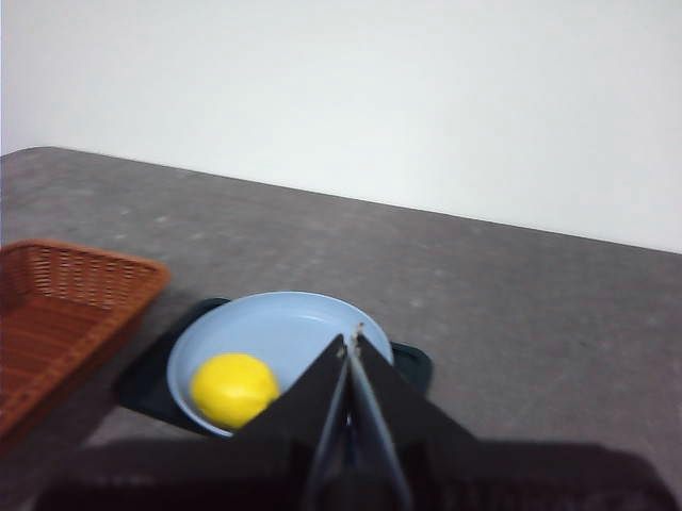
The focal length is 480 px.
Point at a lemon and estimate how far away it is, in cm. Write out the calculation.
Pixel: (234, 390)
Endpoints: (201, 411), (263, 363)
Size in pixels = sqrt((263 - 201)**2 + (411 - 363)**2) = 78 px
True size ~ 5.9 cm
Distance from the camera = focal length * true size / size in pixels = 480 * 5.9 / 78 = 36.3 cm
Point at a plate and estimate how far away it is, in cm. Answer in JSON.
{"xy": [289, 325], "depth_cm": 50.3}
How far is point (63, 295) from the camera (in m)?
0.525
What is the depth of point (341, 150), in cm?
79.8
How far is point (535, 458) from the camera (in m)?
0.056
